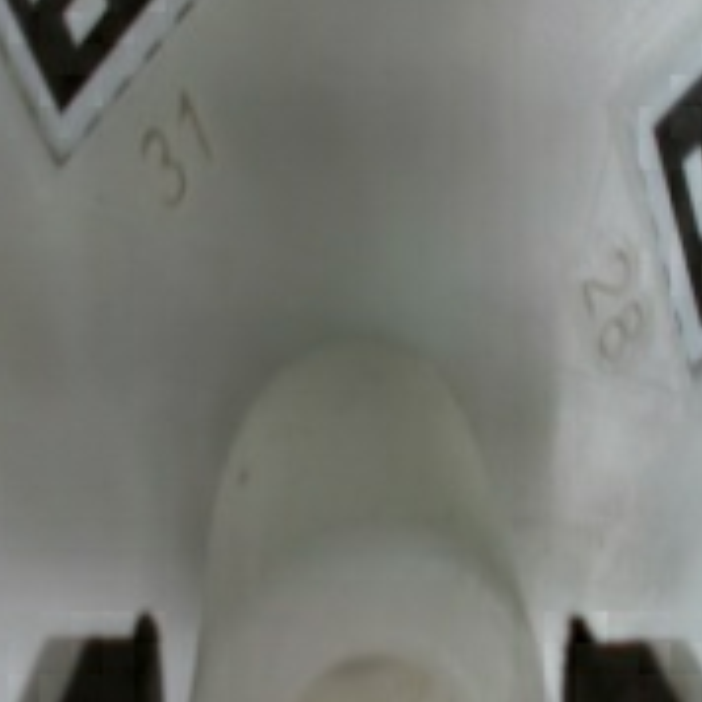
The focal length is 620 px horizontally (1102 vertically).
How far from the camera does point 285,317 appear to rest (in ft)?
0.284

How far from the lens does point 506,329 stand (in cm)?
9.0

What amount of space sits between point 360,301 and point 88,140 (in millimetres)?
38

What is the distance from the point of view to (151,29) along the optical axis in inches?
3.01

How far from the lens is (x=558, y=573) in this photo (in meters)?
0.101

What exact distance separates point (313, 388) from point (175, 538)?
0.029m

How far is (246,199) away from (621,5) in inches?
1.97

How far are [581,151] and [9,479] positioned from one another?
8.4 cm

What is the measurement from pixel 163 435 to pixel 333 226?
0.099ft

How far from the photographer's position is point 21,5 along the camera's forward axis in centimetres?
7.4

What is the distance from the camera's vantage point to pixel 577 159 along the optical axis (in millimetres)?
85

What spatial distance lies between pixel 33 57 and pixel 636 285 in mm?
82

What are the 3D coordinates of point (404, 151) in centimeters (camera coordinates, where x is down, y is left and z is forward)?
(-1.5, -0.7, 8.3)

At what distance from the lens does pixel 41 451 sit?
88 mm

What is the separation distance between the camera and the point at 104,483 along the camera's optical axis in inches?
3.55

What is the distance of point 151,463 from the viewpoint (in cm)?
9.0

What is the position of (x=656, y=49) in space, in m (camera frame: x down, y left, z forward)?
(-0.022, -0.040, 0.083)

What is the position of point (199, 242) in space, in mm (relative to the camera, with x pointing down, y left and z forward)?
(-8, 20, 83)
